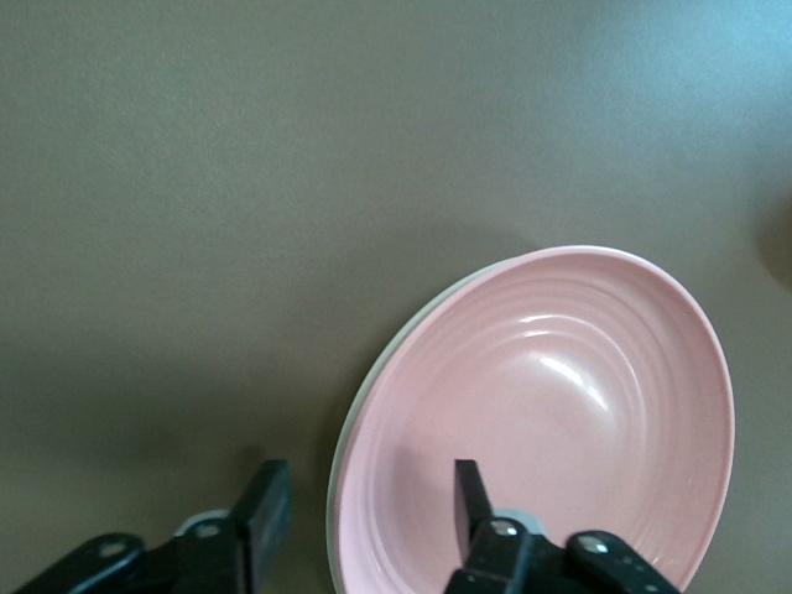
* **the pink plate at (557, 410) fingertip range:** 8.3 cm
